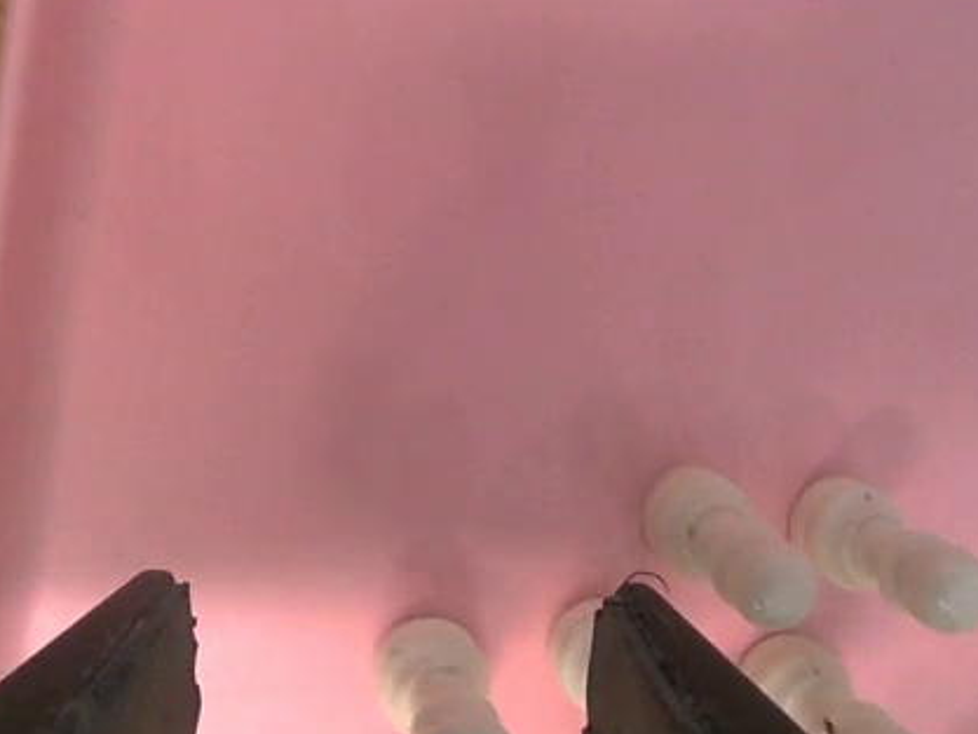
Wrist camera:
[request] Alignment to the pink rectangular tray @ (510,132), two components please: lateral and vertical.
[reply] You'd go 1.4 cm right and 3.9 cm up.
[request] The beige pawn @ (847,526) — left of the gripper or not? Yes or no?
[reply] No
